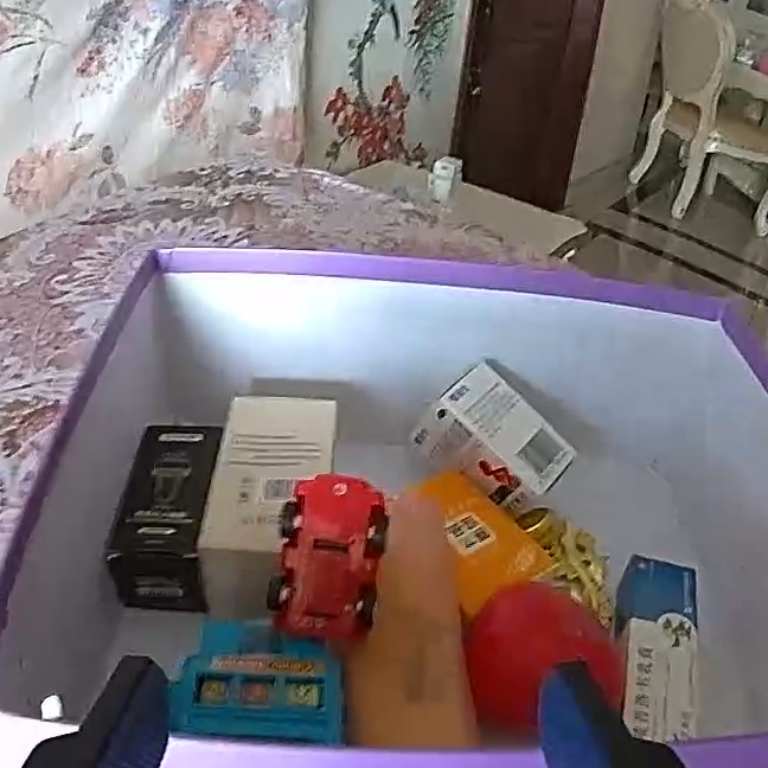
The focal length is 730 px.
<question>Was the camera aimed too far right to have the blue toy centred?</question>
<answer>yes</answer>
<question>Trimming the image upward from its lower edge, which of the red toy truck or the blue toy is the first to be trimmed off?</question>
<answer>the blue toy</answer>
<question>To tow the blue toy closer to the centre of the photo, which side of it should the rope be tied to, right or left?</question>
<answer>right</answer>
